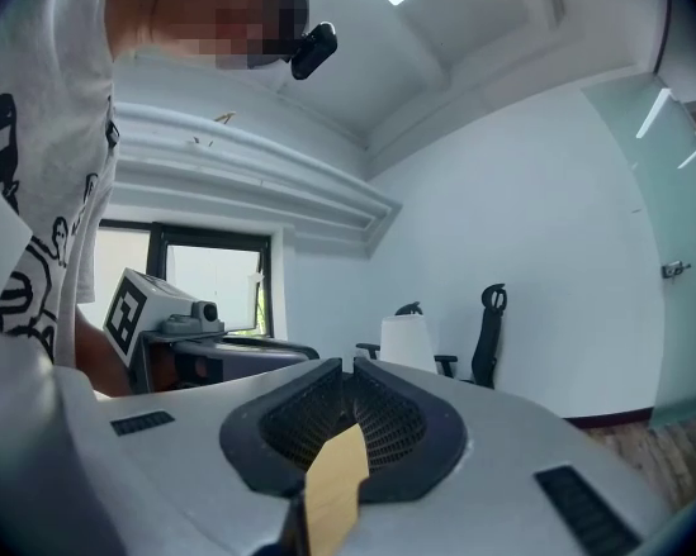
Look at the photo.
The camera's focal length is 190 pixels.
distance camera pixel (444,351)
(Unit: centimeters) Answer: The depth is 144.1 centimeters.
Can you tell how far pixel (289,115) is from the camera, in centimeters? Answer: It's about 153.4 centimeters away.
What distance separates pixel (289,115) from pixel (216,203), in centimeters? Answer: Around 125.1 centimeters.
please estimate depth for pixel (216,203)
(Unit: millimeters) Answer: Around 1135 millimeters.
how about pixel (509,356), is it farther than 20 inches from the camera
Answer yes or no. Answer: yes
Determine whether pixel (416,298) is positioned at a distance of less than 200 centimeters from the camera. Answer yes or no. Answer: yes
